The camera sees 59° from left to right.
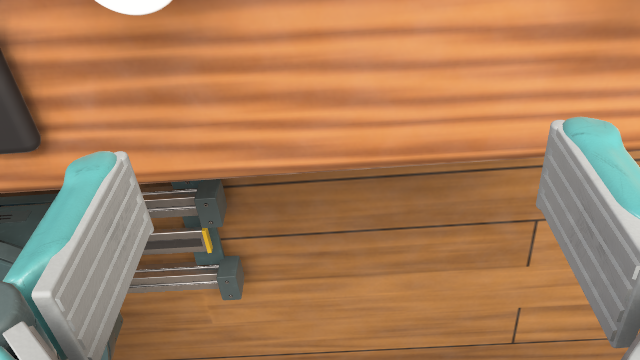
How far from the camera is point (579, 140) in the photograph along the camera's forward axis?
117mm

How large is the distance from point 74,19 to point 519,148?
0.35 metres

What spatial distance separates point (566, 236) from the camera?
12.3 cm

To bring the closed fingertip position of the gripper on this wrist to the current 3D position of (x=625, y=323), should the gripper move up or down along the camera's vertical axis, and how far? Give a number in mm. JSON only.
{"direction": "down", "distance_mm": 27}

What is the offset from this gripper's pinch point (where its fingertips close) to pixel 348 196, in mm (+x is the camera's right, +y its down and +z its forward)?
(49, 32, 926)

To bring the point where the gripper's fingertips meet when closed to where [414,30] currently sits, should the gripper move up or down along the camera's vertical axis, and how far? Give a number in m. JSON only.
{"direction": "up", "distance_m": 0.103}

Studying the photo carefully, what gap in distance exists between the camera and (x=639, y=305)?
0.10 meters

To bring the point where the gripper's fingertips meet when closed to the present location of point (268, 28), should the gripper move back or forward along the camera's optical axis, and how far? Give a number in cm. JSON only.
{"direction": "forward", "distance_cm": 25.6}

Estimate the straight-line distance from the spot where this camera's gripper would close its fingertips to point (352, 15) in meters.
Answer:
0.27

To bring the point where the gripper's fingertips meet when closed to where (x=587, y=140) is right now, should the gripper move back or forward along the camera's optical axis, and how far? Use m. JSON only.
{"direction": "back", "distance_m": 0.020}

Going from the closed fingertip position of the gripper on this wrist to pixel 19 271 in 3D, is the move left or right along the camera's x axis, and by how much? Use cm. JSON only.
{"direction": "left", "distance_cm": 5.9}

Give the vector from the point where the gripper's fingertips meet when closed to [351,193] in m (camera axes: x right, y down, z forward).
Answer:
(0.055, 0.026, 0.921)

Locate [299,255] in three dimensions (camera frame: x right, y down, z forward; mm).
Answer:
(-42, 155, 1158)

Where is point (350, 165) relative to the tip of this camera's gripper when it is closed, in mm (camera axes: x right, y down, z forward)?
(21, -11, 330)

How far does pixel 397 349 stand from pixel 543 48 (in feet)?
3.51

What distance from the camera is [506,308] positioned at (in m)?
1.25

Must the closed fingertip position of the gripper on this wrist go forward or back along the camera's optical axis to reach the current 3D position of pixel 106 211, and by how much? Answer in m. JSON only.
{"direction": "back", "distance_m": 0.018}

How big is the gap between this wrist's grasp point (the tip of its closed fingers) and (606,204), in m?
0.06

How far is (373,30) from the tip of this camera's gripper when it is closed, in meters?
0.28
